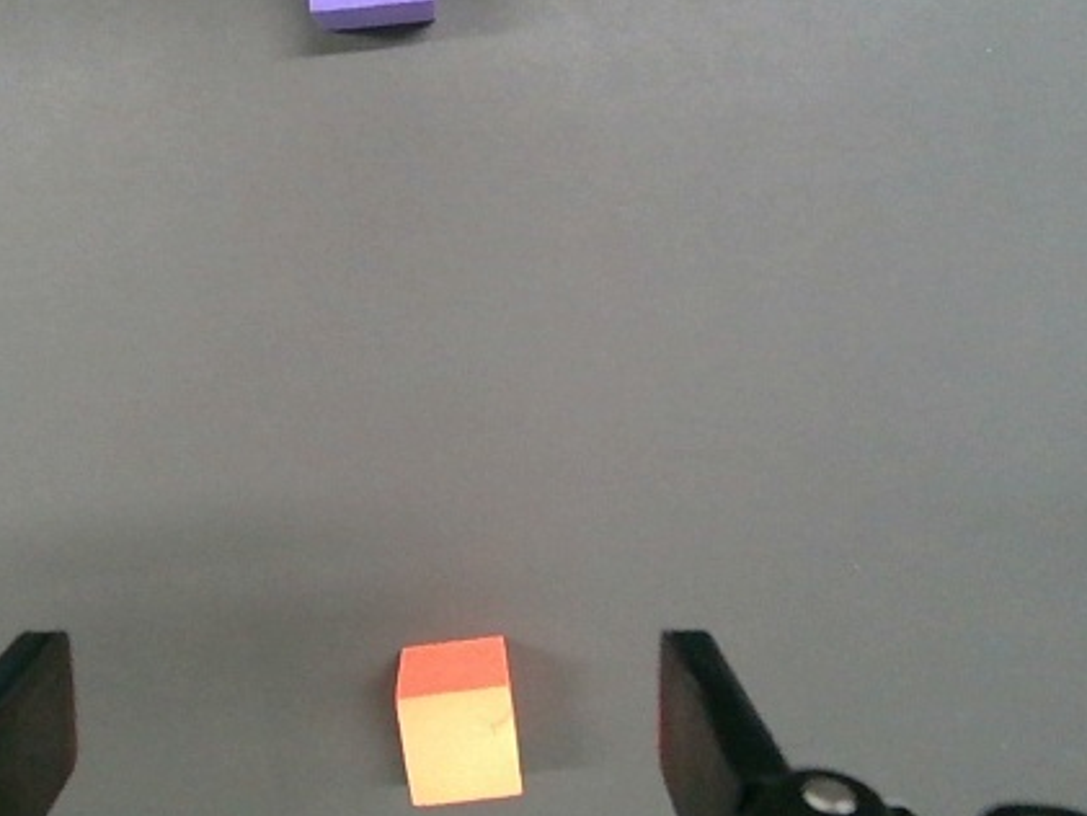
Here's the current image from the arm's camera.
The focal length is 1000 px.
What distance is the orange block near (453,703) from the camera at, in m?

0.523

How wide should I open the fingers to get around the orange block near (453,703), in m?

0.058

